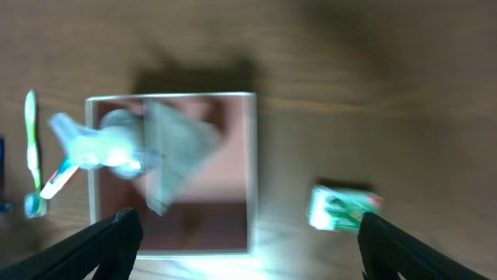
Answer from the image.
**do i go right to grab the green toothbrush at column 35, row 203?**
no

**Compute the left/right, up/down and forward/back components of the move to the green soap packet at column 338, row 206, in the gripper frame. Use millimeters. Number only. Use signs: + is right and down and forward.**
[126, 156, 205]

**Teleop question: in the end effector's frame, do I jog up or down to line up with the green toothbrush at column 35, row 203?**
down

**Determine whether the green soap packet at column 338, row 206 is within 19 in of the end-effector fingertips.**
yes

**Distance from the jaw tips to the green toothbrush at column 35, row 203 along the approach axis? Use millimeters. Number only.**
240

